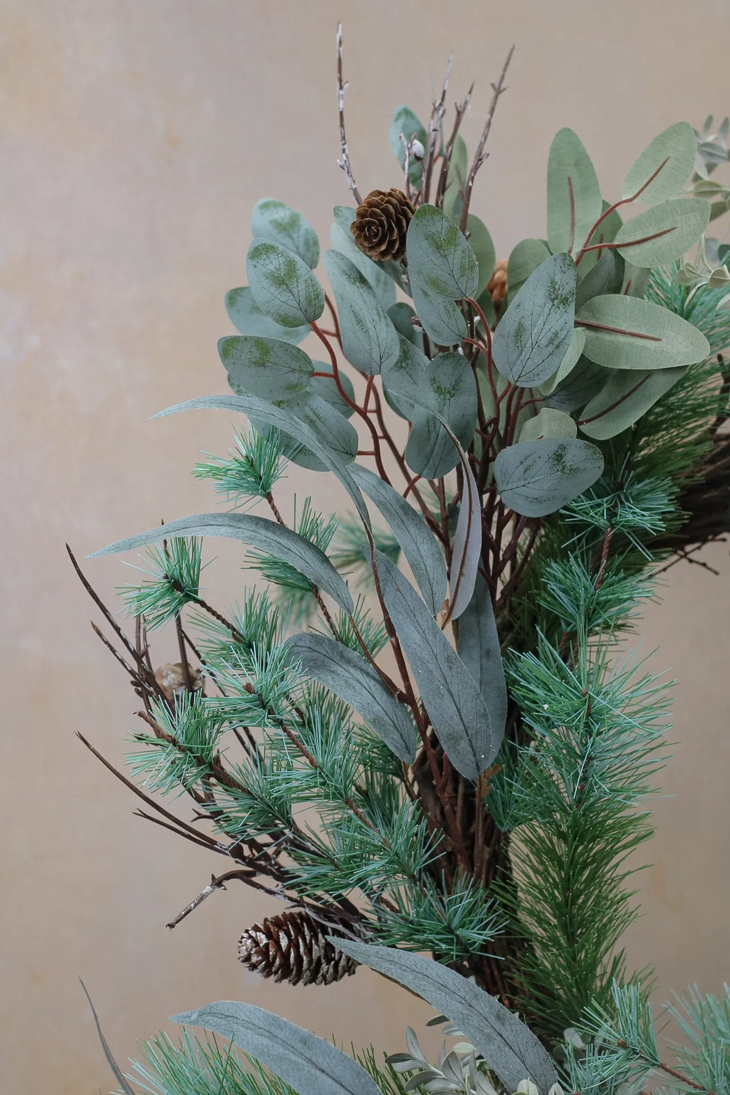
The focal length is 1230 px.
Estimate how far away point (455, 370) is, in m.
0.533
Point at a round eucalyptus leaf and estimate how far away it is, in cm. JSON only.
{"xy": [538, 324], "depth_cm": 49.9}
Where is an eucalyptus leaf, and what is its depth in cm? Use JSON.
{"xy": [254, 539], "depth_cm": 52.6}
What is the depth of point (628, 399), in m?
0.547
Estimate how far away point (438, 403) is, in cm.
53.9
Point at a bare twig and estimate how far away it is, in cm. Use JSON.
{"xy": [485, 136], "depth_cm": 56.2}
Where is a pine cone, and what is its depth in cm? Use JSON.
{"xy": [293, 950], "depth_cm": 54.5}
